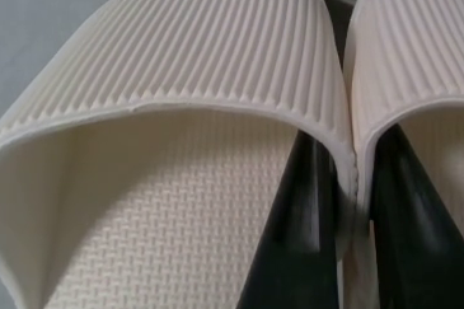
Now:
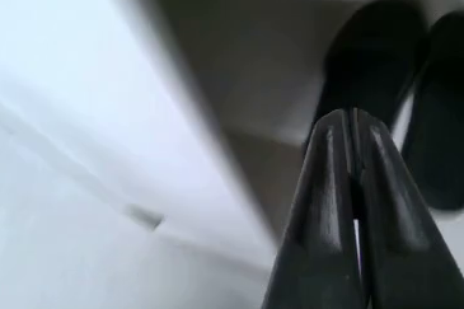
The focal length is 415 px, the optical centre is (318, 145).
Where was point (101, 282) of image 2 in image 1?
hidden
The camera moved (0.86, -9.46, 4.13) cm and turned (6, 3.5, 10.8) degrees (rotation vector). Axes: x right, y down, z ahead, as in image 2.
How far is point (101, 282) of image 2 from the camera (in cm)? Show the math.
Match in image 1: hidden, so can't triangulate
Estimated depth ≈ 82.7 cm
